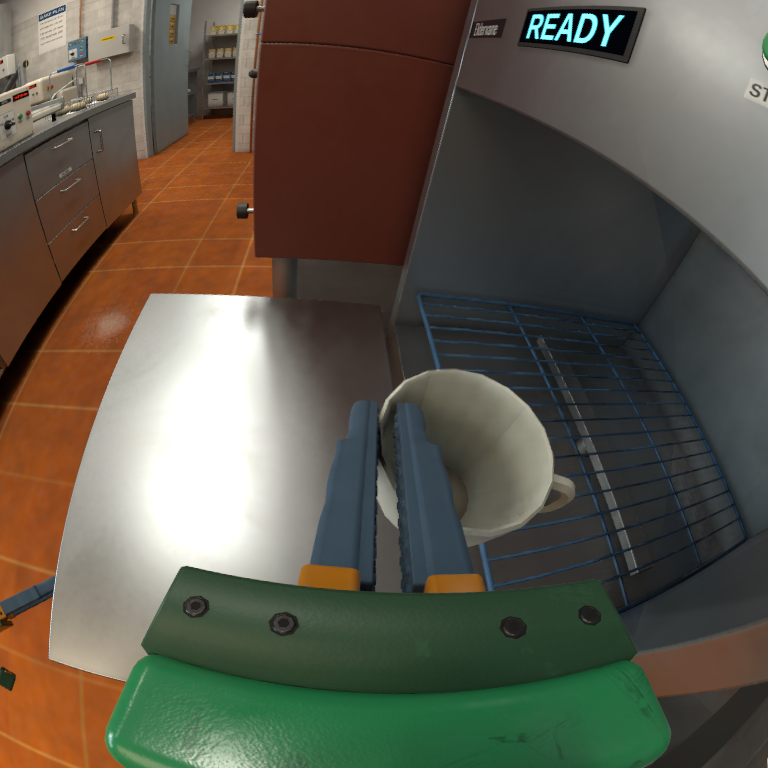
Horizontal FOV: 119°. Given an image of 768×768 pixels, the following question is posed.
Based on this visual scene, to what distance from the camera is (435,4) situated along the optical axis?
299 millimetres

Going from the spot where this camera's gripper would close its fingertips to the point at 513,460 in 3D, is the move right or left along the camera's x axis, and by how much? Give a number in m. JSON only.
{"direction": "right", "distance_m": 0.067}

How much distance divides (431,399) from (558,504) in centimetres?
8.7

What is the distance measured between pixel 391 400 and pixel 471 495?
8.3 cm

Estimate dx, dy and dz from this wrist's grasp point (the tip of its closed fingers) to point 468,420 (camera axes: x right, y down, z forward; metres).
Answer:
(0.046, 0.004, 0.033)

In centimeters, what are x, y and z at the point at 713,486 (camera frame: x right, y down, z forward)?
(66.7, 20.7, 52.2)

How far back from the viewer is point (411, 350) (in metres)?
0.654

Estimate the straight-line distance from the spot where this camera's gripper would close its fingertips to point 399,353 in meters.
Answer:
0.482

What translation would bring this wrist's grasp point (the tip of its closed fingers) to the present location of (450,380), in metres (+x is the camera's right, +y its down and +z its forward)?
(0.032, -0.017, 0.015)

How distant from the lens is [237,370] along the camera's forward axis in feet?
1.693

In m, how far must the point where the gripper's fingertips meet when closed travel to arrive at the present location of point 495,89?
0.338

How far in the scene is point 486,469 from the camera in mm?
199

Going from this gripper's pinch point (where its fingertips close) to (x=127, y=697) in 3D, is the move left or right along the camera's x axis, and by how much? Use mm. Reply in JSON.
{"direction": "left", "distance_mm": 36}

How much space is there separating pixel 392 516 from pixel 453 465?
0.067 meters

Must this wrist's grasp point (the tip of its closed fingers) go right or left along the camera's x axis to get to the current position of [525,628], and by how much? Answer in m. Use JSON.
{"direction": "right", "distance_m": 0.022}

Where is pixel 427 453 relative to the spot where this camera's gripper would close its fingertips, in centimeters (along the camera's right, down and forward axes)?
(1.4, 0.8, -4.5)

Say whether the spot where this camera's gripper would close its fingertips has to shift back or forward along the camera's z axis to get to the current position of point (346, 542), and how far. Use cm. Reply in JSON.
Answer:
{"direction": "back", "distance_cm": 8.7}

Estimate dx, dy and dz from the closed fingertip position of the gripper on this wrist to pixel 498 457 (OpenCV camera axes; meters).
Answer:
(0.062, 0.025, 0.028)

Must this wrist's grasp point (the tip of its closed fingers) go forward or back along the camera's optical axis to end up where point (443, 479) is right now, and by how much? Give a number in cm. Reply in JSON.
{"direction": "back", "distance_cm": 5.9}

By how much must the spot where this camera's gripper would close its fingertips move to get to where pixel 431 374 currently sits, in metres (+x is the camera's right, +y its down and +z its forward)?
(0.022, -0.020, 0.008)
